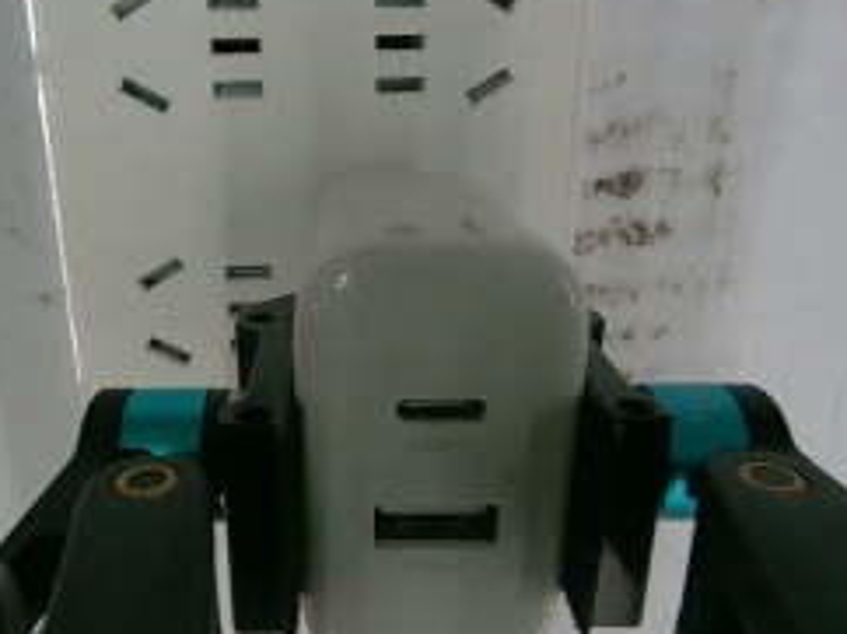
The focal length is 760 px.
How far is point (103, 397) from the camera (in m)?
0.088
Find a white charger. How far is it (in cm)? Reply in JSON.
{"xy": [442, 341], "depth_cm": 7.9}
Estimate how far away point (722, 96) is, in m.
0.153
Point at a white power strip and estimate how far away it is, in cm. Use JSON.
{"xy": [288, 36], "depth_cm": 11.4}
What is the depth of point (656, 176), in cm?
15.7
